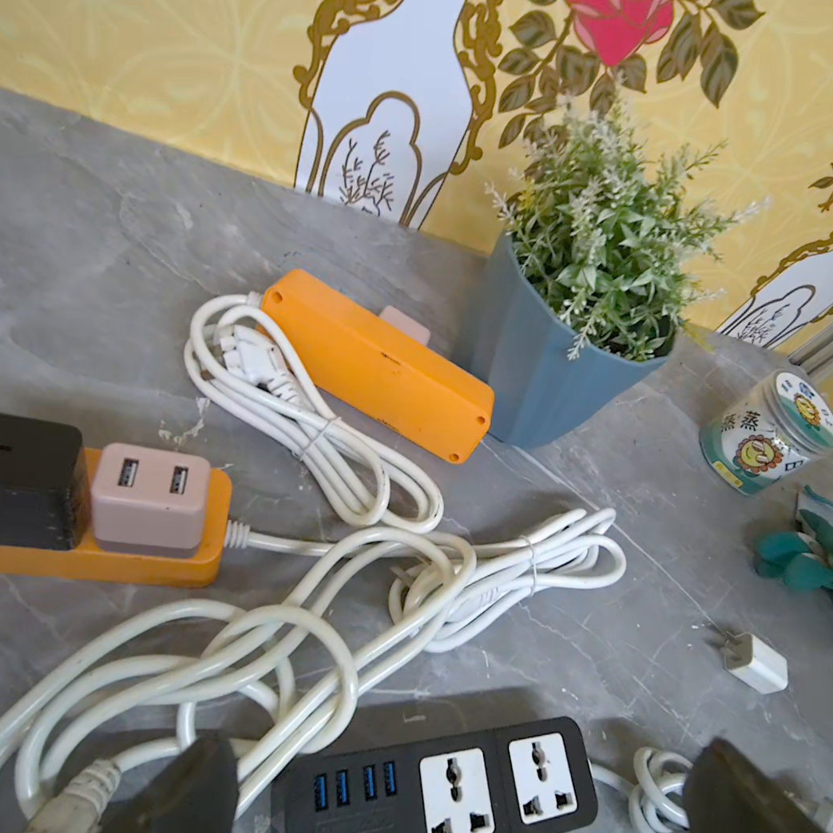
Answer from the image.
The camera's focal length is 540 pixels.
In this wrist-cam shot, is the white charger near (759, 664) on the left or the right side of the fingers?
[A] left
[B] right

B

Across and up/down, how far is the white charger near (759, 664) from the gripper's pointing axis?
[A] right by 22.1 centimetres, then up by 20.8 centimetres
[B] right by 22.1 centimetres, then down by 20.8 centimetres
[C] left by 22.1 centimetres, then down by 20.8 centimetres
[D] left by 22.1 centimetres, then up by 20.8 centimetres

B

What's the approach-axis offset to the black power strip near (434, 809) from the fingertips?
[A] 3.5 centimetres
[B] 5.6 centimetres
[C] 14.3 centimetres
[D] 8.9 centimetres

D

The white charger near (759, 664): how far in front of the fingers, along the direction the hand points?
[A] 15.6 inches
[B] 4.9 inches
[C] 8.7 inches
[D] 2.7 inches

C

